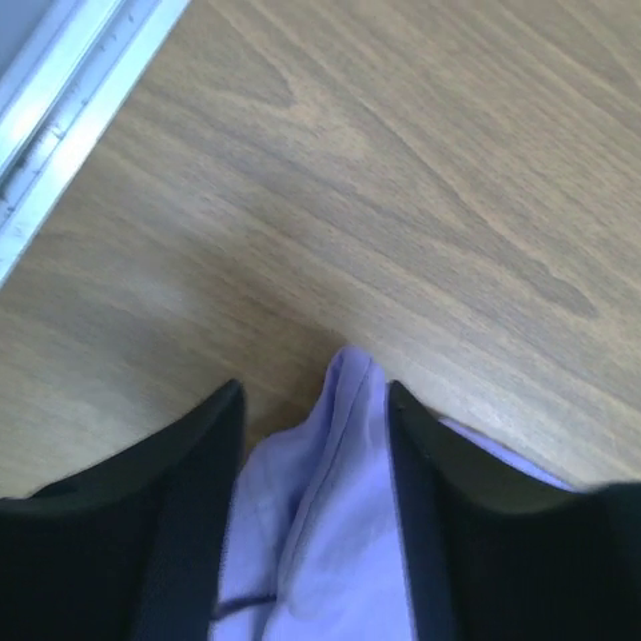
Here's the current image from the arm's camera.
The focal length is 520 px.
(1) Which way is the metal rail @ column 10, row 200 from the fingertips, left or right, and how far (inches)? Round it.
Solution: 4 inches left
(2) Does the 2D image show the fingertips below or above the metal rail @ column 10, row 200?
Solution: below
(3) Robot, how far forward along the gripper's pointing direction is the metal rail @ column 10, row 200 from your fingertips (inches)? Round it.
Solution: 2 inches
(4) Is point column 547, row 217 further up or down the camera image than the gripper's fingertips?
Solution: up
